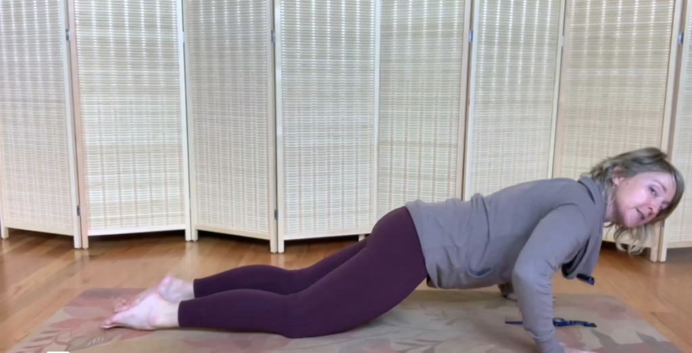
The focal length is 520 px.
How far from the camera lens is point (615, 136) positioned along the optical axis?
9.12ft

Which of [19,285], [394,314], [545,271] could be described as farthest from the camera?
[19,285]

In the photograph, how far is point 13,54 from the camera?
2.78m

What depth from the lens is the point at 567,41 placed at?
280cm

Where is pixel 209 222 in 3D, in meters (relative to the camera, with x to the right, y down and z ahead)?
(-0.77, 0.26, 2.98)

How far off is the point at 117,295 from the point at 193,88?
1.23m

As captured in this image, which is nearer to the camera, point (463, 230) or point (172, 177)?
point (463, 230)

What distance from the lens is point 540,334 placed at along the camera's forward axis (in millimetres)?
1412

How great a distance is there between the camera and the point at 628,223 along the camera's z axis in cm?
150

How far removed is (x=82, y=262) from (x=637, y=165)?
246cm

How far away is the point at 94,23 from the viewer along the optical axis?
268 cm

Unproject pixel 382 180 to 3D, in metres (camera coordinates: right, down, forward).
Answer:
(0.21, 0.02, 2.98)

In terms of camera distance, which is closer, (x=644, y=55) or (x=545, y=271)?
(x=545, y=271)

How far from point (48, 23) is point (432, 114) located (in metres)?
2.04

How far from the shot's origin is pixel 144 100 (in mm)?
2822

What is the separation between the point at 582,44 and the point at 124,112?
2.46m

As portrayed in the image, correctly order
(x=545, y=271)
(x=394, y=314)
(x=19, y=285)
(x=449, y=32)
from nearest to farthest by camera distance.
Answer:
(x=545, y=271), (x=394, y=314), (x=19, y=285), (x=449, y=32)

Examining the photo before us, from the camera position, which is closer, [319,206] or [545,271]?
[545,271]

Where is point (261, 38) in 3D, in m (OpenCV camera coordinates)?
(-0.43, -0.71, 2.69)

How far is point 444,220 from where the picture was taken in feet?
5.18

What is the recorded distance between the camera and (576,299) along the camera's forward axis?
2107 mm

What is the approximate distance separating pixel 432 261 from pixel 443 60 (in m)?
1.51

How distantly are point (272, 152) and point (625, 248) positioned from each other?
6.50 ft
